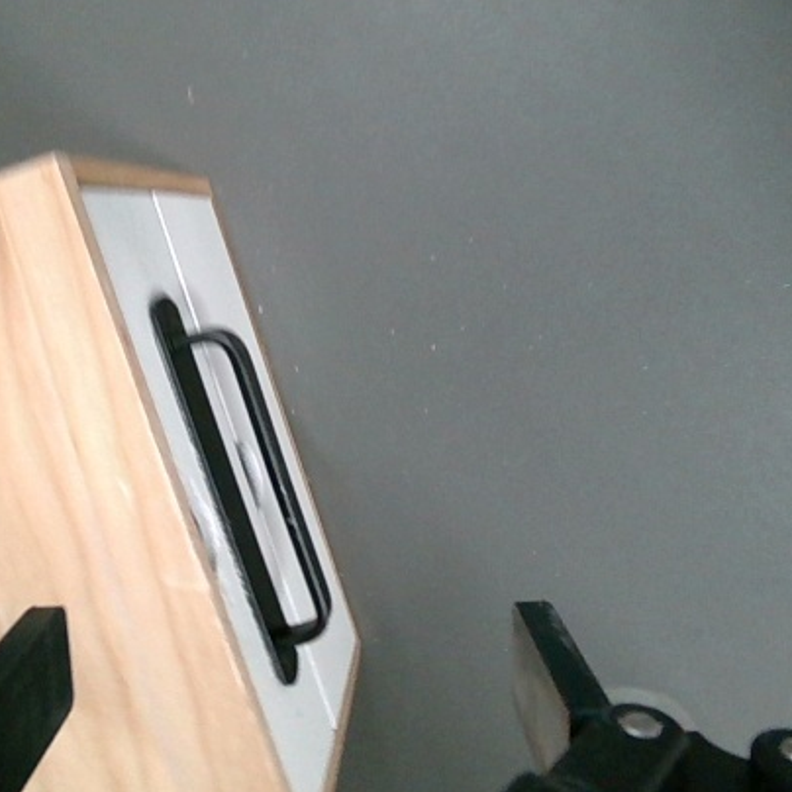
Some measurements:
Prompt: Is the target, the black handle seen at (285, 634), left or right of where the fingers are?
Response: Left.

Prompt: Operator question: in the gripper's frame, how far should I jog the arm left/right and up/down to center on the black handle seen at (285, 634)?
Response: Left: 1.9 cm, then down: 9.3 cm.

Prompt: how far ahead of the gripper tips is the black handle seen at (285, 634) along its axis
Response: 21.5 cm.

